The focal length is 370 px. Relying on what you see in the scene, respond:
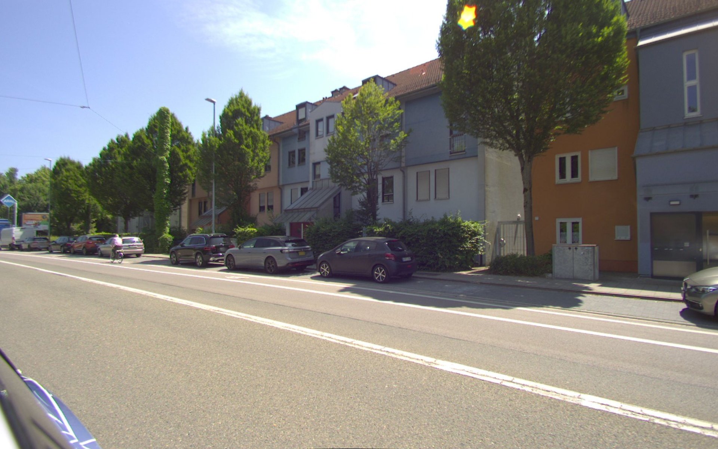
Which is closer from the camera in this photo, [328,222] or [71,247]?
[328,222]

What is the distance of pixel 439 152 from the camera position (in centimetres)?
1890

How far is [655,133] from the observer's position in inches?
503

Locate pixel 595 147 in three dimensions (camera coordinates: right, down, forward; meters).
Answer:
(9.84, -3.00, 15.15)

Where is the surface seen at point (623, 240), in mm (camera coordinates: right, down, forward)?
(10475, 642, 14479)

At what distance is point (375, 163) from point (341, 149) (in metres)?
1.79

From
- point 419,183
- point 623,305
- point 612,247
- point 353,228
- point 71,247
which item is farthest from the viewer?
point 71,247

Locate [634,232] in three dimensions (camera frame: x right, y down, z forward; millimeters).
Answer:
(10723, 361, 14261)

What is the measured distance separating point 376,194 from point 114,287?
38.3ft

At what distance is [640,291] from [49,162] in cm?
5588

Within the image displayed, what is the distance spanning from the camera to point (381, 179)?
2176 centimetres

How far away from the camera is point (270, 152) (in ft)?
95.0

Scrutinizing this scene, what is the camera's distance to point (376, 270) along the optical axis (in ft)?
40.3

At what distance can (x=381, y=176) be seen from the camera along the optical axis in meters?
21.7

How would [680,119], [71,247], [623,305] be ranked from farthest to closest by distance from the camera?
[71,247] → [680,119] → [623,305]

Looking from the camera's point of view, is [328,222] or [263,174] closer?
[328,222]

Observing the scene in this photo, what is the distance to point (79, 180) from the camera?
40709 mm

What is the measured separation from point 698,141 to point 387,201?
13679 mm

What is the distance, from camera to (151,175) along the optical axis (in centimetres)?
3079

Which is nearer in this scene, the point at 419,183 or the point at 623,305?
the point at 623,305

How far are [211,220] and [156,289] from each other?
66.0 feet

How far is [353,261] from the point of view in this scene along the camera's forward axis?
507 inches

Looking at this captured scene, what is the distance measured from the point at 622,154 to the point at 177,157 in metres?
30.7
